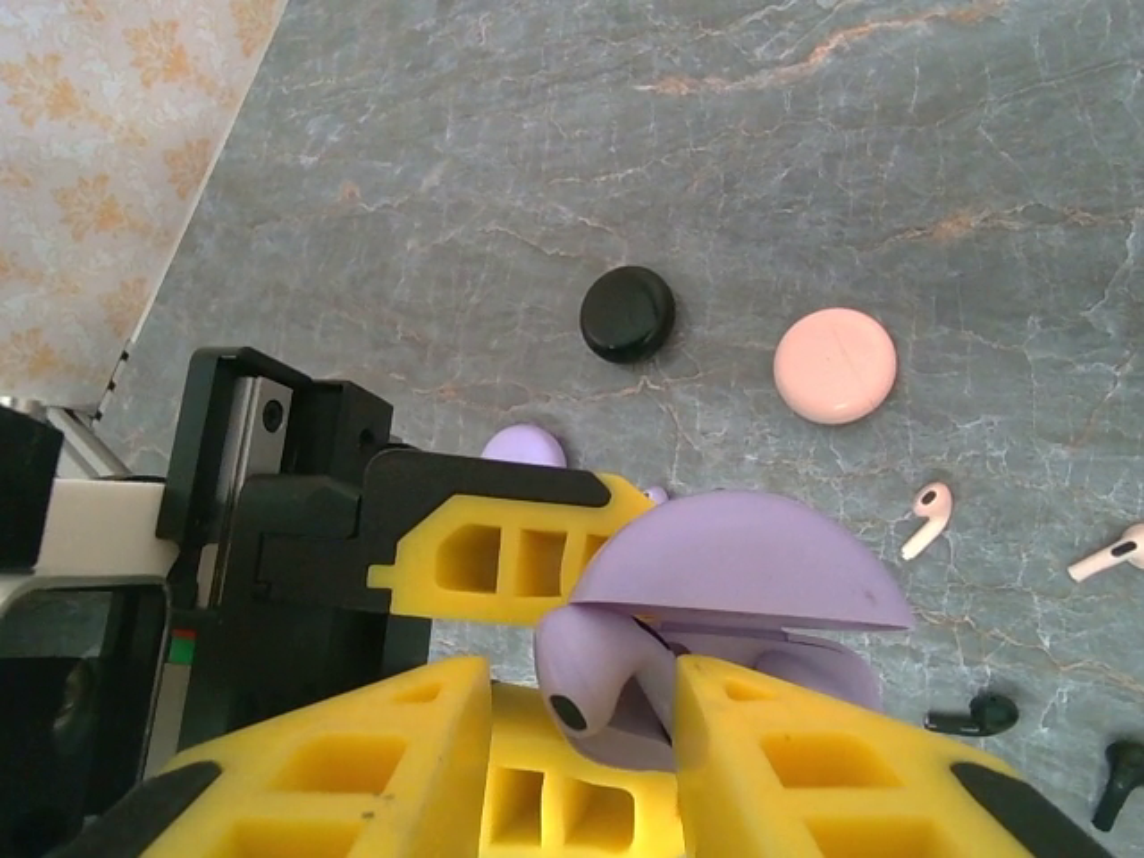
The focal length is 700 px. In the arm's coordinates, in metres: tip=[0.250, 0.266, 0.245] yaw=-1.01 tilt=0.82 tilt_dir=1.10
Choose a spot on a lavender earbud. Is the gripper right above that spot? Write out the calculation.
Lavender earbud: at (606, 667)
Going straight down, the gripper lands at: (581, 686)
Gap right in the picture ≈ 0.006 m
Gap up in the picture ≈ 0.003 m
Picture right, in the arm's axes = (cos(yaw), sin(yaw)) = (cos(-1.01), sin(-1.01)) = (0.532, -0.847)
Picture up, in the arm's axes = (-sin(yaw), cos(yaw)) = (0.847, 0.532)
Move = gap right × picture right + gap up × picture up = 0.006 × (0.532, -0.847) + 0.003 × (0.847, 0.532) = (0.006, -0.003) m
Goal = tip + move = (0.250, 0.266) + (0.006, -0.003) = (0.256, 0.263) m
Length of the move = √(0.006² + (-0.003)²) = 0.007 m
Lined up (within 0.02 m)? 0.007 < 0.02, so yes
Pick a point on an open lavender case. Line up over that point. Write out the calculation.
Open lavender case: at (733, 560)
Going straight down, the gripper lands at: (581, 686)
Gap right in the picture ≈ 0.021 m
Gap up in the picture ≈ 0.016 m
Picture right, in the arm's axes = (cos(yaw), sin(yaw)) = (cos(-1.01), sin(-1.01)) = (0.532, -0.847)
Picture up, in the arm's axes = (-sin(yaw), cos(yaw)) = (0.847, 0.532)
Move = gap right × picture right + gap up × picture up = 0.021 × (0.532, -0.847) + 0.016 × (0.847, 0.532) = (0.025, -0.009) m
Goal = tip + move = (0.250, 0.266) + (0.025, -0.009) = (0.275, 0.257) m
Length of the move = √(0.025² + (-0.009)²) = 0.027 m
Lined up before moving (within 0.02 m)? 0.027 ≥ 0.02, so no
